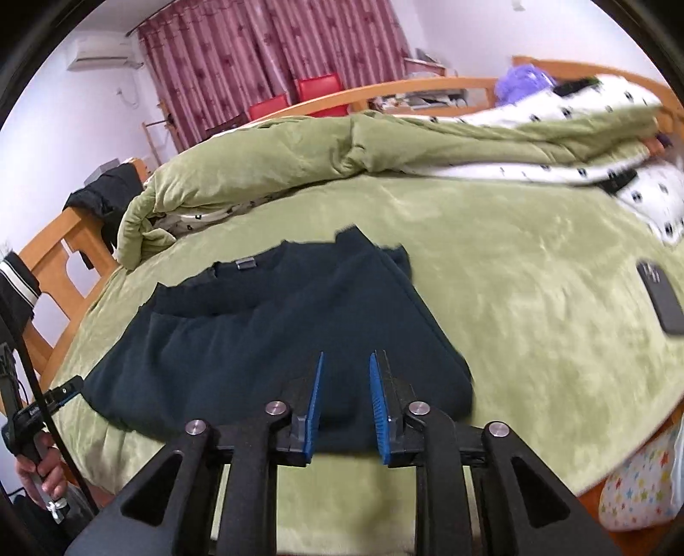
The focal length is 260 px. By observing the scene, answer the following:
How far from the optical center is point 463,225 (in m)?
0.395

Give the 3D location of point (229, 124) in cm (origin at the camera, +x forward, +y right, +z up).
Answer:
(185.8, -106.3, 151.6)

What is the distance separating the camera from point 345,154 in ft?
2.207

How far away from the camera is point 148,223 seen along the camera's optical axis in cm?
71.8

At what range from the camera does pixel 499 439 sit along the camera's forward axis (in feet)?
0.198

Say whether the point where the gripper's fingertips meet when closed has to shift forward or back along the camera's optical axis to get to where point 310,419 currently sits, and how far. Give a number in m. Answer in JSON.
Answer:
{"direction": "back", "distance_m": 0.053}

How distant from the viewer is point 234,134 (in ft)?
2.246

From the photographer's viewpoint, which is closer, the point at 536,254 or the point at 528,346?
the point at 528,346

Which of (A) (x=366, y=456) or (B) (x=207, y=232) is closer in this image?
(A) (x=366, y=456)

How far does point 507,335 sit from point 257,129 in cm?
86.0

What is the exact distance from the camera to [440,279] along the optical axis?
0.318 m

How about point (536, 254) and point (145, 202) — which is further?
point (145, 202)

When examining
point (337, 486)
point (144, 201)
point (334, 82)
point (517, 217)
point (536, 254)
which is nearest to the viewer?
point (337, 486)

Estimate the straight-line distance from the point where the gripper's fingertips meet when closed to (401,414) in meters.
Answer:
0.053

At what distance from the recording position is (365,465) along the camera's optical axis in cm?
18.6

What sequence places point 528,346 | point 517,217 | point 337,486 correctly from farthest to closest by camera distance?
1. point 517,217
2. point 528,346
3. point 337,486

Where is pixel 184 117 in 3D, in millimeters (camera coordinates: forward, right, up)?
(1749, -1565, 1668)

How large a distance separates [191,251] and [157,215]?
1.067 feet

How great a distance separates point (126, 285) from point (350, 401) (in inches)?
34.90

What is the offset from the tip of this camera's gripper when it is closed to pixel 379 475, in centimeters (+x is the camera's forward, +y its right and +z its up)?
(4.8, 2.5, -11.3)

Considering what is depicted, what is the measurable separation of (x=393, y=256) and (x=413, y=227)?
0.105 meters

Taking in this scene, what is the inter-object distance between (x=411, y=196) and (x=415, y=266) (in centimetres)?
23.7

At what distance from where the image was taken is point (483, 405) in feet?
0.628

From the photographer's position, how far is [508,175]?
477 mm

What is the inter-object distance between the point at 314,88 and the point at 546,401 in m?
2.346

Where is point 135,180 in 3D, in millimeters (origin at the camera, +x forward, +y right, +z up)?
(835, -973, 511)

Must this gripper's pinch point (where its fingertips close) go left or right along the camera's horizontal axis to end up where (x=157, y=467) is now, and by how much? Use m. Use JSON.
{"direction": "left", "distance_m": 0.053}
